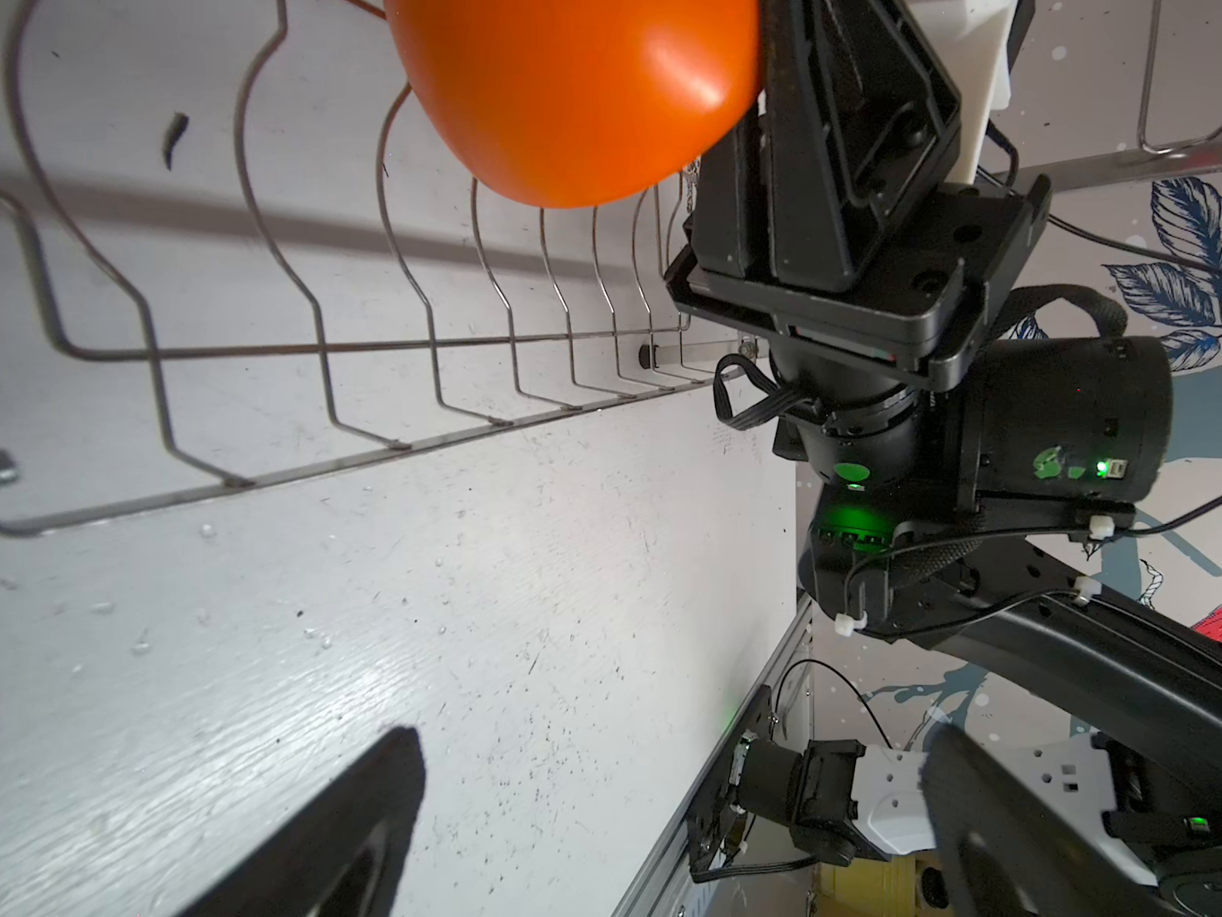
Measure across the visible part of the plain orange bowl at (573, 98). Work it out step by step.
Physical size ≈ 7.8 cm
Edge pixels: (421, 103), (752, 103)
Apparent size = 752 - 421 = 331 px
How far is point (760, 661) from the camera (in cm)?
61.7
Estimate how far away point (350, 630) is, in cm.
19.7
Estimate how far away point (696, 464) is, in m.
0.446
